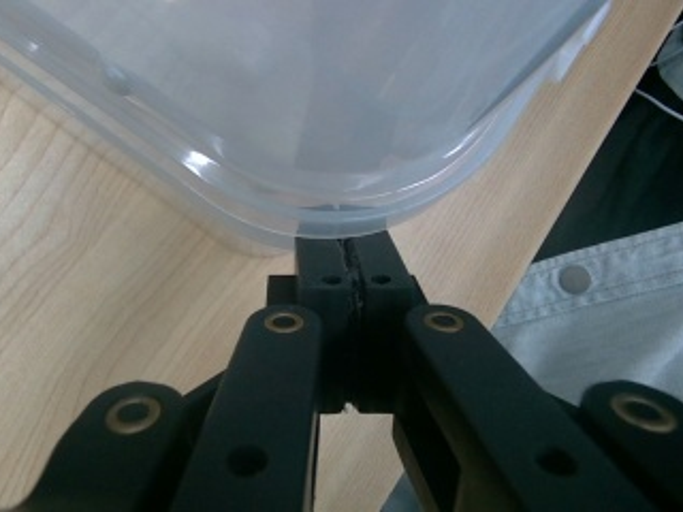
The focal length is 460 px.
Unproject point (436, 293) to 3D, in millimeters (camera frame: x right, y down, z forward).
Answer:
(45, 18, 228)

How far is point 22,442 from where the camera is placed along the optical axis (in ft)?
0.582

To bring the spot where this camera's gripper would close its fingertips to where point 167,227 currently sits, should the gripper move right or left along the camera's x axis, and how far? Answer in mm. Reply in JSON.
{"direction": "left", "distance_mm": 76}

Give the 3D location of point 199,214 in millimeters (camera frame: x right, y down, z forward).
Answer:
(-63, -19, 202)

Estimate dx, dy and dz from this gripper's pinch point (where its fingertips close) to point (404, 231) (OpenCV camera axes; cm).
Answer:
(3.0, -1.9, 11.2)

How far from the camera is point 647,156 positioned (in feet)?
0.887

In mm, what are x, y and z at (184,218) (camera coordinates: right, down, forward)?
(-70, -17, 200)

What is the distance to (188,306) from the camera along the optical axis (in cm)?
19.8

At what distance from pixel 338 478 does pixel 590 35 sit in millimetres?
259

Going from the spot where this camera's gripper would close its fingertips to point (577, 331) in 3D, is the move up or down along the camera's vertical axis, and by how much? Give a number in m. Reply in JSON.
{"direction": "down", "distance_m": 0.032}

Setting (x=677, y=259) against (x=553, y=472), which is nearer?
(x=553, y=472)

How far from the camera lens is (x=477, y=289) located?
0.233 meters

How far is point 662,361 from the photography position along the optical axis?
22.6cm

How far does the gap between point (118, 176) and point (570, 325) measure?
0.236 m

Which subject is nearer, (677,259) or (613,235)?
(677,259)

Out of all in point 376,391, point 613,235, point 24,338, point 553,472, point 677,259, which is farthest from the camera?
point 613,235

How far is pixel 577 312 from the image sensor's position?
0.253 metres

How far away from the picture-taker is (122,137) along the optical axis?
7.62 inches

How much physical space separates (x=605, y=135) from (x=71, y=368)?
0.285 metres

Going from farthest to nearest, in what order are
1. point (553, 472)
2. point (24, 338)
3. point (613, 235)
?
point (613, 235) > point (24, 338) > point (553, 472)

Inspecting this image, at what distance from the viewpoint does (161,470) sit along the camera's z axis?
0.052 meters

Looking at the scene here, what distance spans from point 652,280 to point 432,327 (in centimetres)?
20.7

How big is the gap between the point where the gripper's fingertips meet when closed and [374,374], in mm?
30

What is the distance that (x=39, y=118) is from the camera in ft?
0.615

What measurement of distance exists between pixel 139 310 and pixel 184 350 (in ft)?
0.085

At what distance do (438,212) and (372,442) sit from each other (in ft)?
0.372

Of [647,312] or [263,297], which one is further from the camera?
[647,312]
